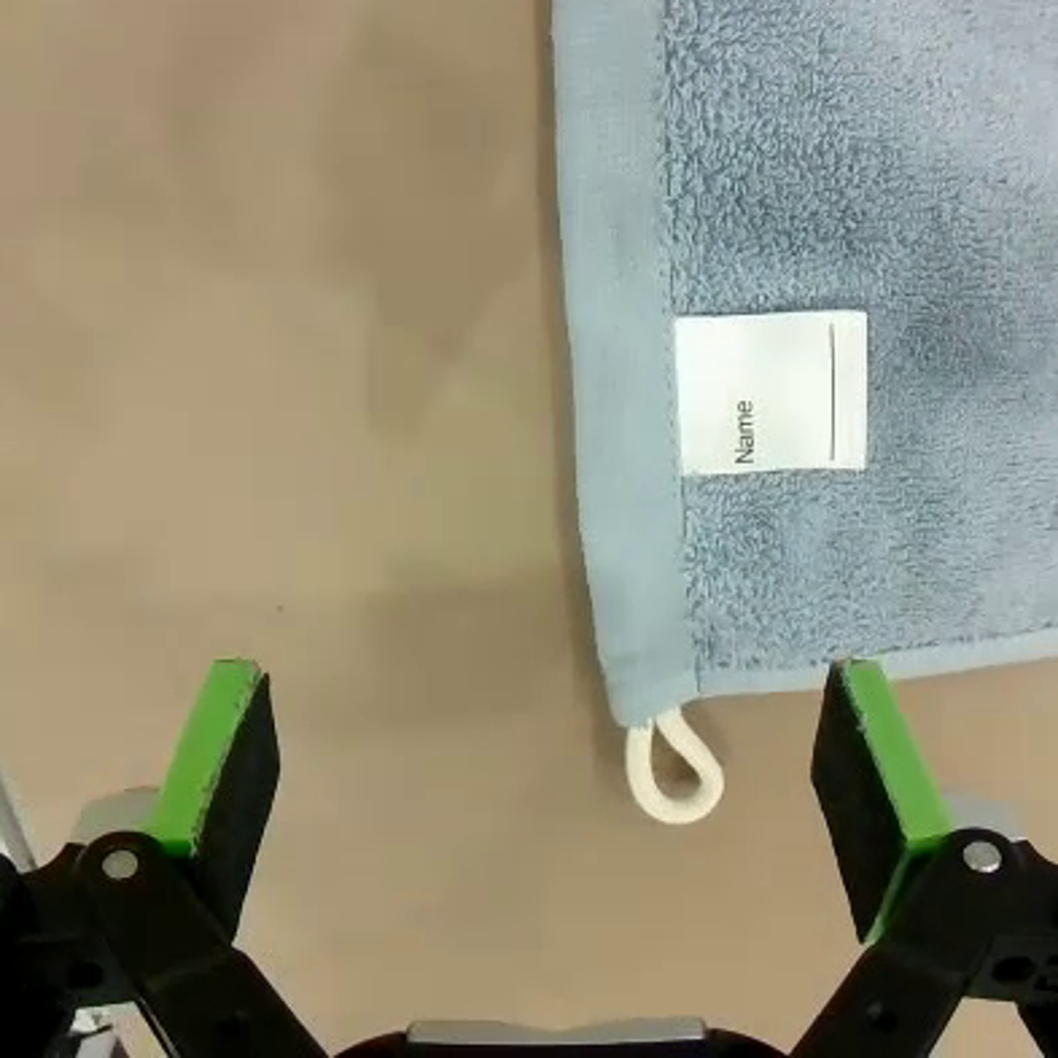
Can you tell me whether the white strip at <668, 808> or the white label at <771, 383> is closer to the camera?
The white label
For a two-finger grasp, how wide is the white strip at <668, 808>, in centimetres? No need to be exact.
2 cm
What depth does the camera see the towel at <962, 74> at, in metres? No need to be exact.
0.15 m
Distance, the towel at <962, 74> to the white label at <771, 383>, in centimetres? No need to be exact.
7 cm
